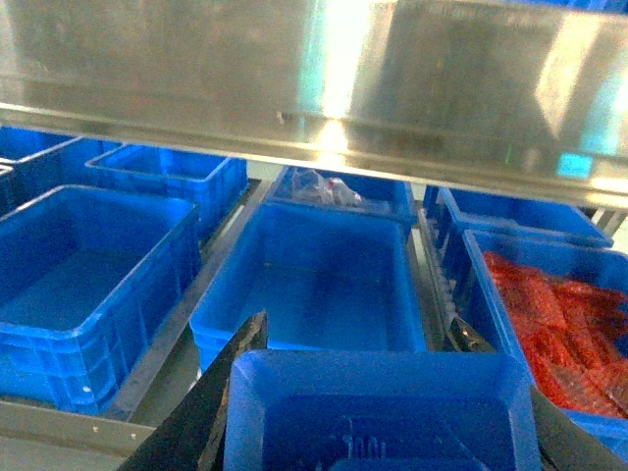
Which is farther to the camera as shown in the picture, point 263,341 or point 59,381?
point 59,381

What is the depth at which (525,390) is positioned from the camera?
0.210 ft

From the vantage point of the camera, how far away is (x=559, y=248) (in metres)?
0.865

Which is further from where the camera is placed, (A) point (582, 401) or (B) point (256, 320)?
(A) point (582, 401)

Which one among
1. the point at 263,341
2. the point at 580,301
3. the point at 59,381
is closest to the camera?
the point at 263,341

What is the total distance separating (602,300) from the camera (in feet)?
2.619

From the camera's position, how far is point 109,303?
0.552 meters

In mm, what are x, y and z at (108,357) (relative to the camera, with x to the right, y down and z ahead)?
(-313, 168, 569)

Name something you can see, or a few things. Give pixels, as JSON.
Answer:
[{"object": "empty bin", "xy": [314, 285]}]

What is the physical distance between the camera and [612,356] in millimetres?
713

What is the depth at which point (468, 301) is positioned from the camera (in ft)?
2.663

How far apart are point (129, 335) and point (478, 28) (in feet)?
2.070

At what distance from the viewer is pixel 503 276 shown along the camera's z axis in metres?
0.833

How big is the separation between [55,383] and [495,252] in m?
0.848

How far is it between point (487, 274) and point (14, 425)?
80.1 cm

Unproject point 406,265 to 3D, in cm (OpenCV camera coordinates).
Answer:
(15.3, 4.3, 73.0)

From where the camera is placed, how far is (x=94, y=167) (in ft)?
3.179

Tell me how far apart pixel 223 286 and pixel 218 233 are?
472 mm
